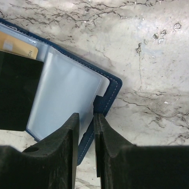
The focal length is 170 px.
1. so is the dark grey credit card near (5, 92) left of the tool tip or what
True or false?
true
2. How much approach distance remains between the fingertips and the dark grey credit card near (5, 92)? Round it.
3 centimetres
